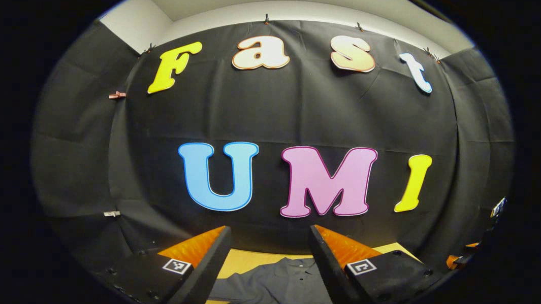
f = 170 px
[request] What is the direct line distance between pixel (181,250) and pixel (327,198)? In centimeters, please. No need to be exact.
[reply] 55 centimeters or so.
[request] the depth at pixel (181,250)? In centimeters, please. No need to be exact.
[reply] Roughly 8 centimeters from the viewpoint.
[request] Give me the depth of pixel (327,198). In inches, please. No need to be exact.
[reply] Somewhere near 22 inches.
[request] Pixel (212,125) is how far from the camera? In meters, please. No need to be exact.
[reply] Maybe 0.59 meters.
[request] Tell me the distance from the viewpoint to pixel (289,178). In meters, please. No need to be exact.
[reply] It's roughly 0.57 meters from the lens.
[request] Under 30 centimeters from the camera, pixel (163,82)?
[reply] No.
